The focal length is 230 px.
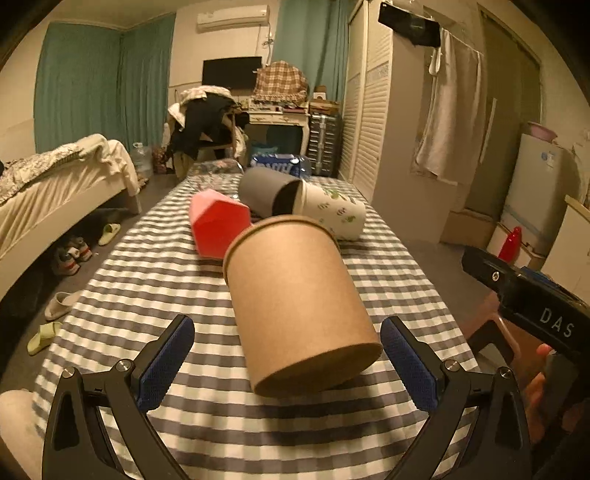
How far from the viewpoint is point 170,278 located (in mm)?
209

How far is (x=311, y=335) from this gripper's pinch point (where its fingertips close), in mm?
43

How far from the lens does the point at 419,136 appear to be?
1022 millimetres

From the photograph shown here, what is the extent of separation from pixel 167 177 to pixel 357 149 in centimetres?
204.0

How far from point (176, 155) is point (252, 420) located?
6.961 ft

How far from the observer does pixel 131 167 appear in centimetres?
123.1

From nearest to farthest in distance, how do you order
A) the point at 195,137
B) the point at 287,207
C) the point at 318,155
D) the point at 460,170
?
the point at 287,207, the point at 460,170, the point at 195,137, the point at 318,155

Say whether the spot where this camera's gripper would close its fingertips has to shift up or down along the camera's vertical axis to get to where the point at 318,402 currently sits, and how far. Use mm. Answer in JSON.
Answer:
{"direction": "down", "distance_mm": 62}

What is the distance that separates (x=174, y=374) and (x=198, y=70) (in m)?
3.245

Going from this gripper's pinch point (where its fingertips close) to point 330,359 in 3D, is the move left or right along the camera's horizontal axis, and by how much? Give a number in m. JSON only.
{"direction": "right", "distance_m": 0.019}

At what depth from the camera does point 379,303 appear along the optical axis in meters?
0.201

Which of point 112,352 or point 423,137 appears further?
point 423,137

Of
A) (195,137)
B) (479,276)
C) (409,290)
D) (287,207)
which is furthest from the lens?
(195,137)

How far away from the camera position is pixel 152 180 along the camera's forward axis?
218.7 centimetres

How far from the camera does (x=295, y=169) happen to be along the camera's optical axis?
0.399 metres

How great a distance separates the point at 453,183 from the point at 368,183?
601 mm

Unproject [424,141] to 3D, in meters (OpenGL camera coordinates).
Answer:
(0.796, 0.639, -1.019)

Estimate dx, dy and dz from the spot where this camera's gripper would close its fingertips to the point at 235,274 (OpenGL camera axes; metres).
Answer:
(-0.030, 0.022, -0.001)

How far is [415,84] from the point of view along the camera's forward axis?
0.847 m

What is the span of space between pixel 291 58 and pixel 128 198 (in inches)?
91.03

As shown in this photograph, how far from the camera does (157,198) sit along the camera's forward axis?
1.747 meters

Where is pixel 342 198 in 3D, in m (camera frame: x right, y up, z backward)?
(0.066, 0.065, -0.259)

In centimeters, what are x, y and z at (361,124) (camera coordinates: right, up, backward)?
(63.6, 109.6, -164.2)

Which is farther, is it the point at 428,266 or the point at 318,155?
the point at 318,155

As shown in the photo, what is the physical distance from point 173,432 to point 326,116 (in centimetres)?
247.0

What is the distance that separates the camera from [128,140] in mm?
2567

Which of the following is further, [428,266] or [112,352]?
[428,266]
